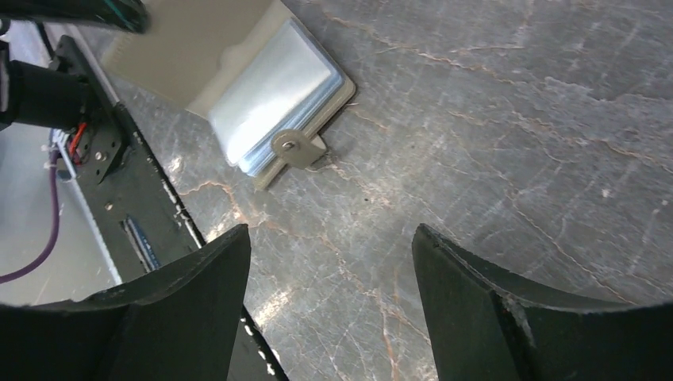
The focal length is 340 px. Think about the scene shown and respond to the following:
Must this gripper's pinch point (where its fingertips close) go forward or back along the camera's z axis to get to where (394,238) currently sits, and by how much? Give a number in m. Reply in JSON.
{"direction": "forward", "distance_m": 0.058}

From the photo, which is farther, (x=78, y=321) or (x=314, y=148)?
(x=314, y=148)

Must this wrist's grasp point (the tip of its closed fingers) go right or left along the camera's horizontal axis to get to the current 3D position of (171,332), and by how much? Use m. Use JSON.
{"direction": "left", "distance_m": 0.035}

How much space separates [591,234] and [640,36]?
91 millimetres

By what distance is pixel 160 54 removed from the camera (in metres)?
0.212

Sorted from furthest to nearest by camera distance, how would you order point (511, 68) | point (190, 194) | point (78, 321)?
1. point (190, 194)
2. point (511, 68)
3. point (78, 321)

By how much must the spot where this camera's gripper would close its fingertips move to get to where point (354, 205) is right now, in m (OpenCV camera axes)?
(0.014, -0.008, 0.072)

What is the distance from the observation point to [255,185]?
262mm

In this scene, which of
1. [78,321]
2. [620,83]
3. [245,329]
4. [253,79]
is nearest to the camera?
[78,321]

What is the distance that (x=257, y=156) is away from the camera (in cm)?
23.8

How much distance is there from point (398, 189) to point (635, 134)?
114mm

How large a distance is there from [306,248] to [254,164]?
2.71 inches

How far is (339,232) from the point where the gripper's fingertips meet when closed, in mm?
78

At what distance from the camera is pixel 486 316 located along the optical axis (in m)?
0.078

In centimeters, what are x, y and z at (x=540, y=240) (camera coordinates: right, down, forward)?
(10.2, 2.4, 16.9)

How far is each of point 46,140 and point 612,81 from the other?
585mm

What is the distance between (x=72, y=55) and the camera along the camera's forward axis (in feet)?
1.324

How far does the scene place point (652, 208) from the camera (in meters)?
0.149

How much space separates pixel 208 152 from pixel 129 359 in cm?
25.0

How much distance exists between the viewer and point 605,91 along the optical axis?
0.158 meters

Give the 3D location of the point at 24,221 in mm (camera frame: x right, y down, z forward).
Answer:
(-435, 42, 476)

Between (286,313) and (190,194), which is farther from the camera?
(190,194)

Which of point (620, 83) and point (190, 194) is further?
point (190, 194)

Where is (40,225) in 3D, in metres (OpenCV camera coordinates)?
(-0.391, 0.045, 0.451)

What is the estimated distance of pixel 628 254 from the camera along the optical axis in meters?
0.152

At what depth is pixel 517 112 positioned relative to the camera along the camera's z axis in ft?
0.577

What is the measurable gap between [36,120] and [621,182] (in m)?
0.480
